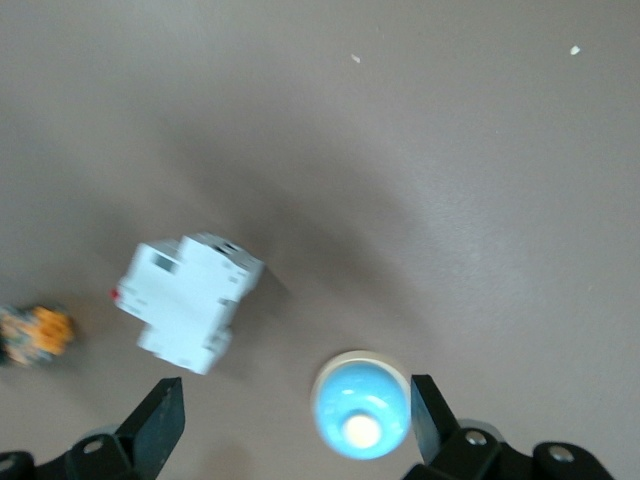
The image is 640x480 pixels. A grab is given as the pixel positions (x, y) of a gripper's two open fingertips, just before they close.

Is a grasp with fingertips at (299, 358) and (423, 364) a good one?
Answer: No

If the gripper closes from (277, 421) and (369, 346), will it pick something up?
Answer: No

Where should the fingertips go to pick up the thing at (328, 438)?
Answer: [[299, 392], [421, 401]]

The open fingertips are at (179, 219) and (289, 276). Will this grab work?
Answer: Yes

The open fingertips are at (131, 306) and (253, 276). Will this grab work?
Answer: No

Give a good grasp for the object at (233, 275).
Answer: [[134, 258], [248, 316]]

